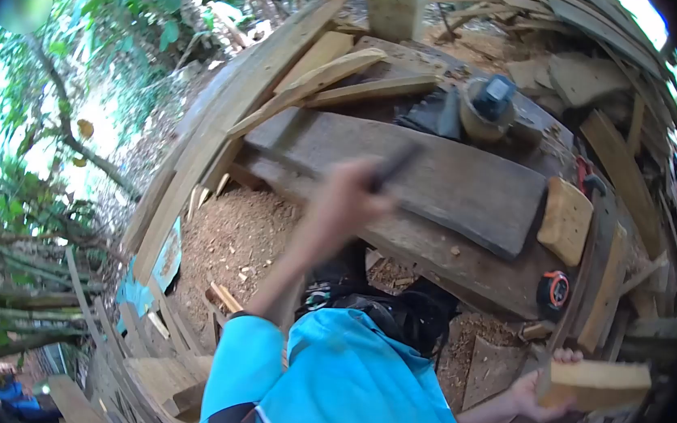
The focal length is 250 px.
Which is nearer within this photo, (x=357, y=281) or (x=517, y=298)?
(x=517, y=298)

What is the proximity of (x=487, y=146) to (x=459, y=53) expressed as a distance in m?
1.70

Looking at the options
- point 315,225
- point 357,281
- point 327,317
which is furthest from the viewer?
point 357,281

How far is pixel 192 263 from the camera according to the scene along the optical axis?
51.89 inches

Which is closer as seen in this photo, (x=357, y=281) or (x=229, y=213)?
(x=357, y=281)

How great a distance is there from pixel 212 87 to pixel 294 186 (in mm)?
364

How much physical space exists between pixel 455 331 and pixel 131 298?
2.64m

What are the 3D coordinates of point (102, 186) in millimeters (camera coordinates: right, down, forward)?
(-7725, -808, 5402)

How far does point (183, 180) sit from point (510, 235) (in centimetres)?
58.3

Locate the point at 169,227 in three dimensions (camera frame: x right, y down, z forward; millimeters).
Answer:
(-316, 30, 391)

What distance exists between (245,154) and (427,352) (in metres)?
0.58

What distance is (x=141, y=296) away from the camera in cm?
154.2

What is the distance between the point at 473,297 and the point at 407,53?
2.066 feet

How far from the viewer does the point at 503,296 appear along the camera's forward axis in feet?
1.11

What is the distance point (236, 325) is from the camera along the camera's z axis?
0.859ft

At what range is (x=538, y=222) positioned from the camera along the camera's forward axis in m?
0.34

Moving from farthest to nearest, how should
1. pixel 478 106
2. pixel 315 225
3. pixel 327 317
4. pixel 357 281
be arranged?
pixel 357 281
pixel 327 317
pixel 478 106
pixel 315 225

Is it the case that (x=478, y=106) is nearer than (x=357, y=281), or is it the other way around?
(x=478, y=106)

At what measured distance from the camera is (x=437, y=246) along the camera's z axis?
1.205 feet

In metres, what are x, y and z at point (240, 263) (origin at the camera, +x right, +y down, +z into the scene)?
(-0.518, 0.276, 1.237)

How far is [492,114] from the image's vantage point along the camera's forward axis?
318 millimetres

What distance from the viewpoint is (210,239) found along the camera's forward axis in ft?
4.40

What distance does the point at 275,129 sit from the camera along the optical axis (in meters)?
0.43
